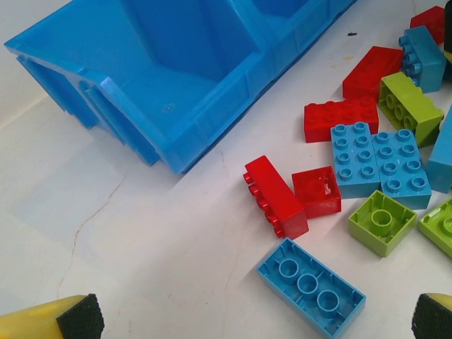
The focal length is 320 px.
Using screen coordinates where y increases downward, is the dy needed to move a cursor from the light blue brick at pixel (423, 56) to the small green square brick at pixel (382, 221) negative or positive?
A. negative
B. positive
=> B
If the left and right halves of the photo were swapped, would the lime green brick at pixel (404, 104) end up in the right half?
A. yes
B. no
=> B
If the gripper needs to reach the light blue brick at pixel (423, 56), does it go right or left from the camera's viewpoint?
A. left
B. right
=> B
